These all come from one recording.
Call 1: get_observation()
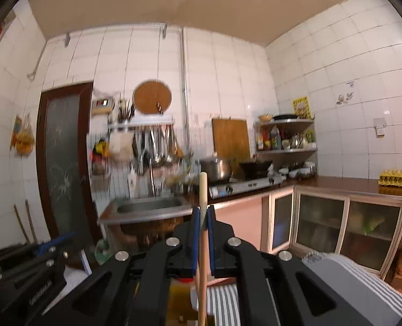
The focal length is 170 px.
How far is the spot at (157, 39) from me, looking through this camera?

I'd say 1.43 metres.

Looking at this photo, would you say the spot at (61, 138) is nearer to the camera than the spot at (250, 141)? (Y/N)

Y

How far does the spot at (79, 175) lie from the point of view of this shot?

Looks like 1.19 metres.

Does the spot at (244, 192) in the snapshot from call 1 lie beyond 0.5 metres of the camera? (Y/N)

Y

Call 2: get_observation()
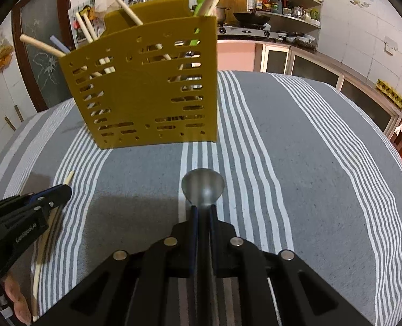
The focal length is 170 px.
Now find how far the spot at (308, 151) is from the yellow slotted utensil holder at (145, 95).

Around 0.18 metres.

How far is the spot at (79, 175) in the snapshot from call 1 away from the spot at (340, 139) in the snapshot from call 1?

About 2.56 metres apart.

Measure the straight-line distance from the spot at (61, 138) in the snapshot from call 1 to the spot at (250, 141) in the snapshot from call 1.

It's about 1.99 metres.

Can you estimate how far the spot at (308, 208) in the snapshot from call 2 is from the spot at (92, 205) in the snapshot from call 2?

Somewhere around 0.20 metres.

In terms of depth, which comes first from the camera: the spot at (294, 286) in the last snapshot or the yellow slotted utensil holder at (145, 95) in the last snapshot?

Should be the spot at (294, 286) in the last snapshot.

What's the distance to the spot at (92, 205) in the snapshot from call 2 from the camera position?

0.13 metres, roughly.

